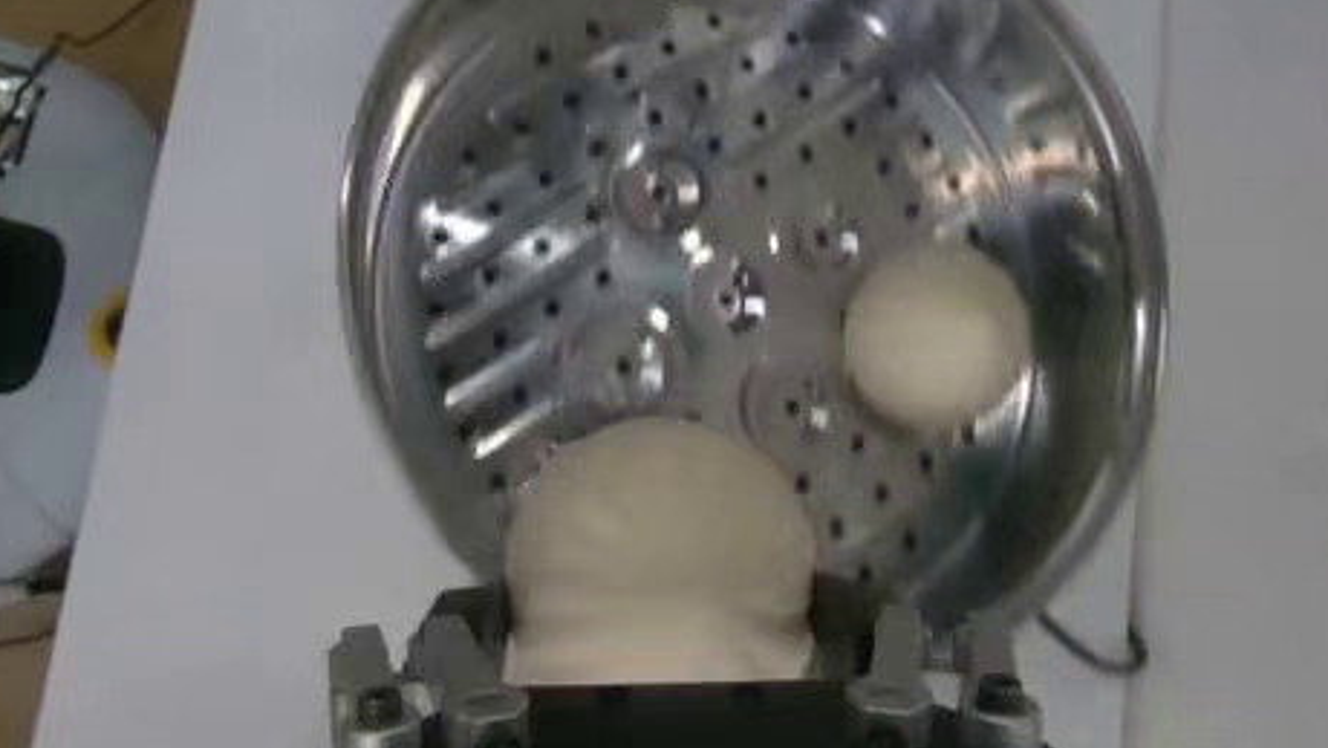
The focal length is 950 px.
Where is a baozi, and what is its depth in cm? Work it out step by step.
Pixel: (936, 333)
Edge pixels: (860, 391), (1012, 281)
Size in pixels = √((1012 − 860)² + (391 − 281)²) = 188 px
Real size ≈ 7.3 cm
Depth = focal length × real size ÷ size in pixels = 950 × 7.3 ÷ 188 = 36.9 cm
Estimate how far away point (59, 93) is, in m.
1.009
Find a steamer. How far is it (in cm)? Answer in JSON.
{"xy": [575, 192], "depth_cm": 39.1}
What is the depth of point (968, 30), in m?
0.384
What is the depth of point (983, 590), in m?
0.355
